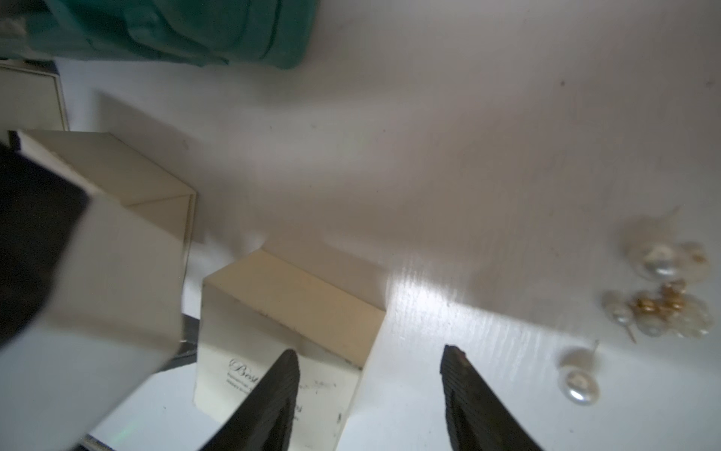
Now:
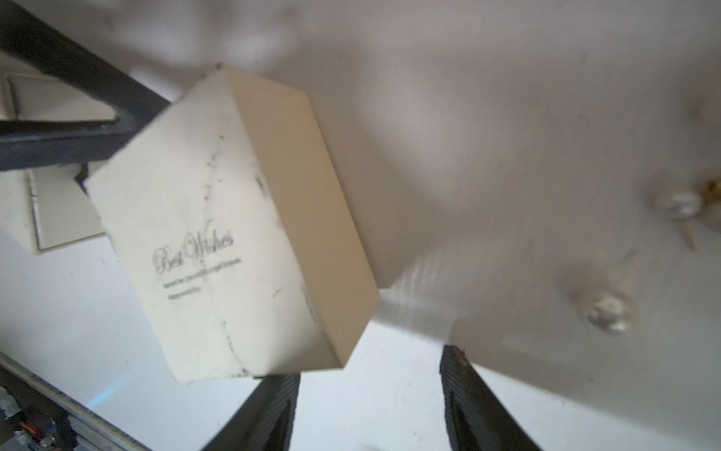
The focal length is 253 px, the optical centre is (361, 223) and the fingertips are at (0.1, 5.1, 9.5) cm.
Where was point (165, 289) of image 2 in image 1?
[228, 375]
